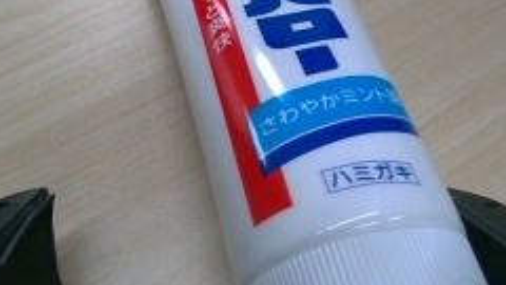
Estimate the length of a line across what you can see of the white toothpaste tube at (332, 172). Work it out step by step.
Actual span ≈ 3.7 cm
Opposite edges: (220, 205), (423, 147)
Span in pixels = √((423 − 220)² + (205 − 147)²) = 211 px
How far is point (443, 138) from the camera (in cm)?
12.4
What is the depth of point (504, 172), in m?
0.119
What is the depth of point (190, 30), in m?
0.110
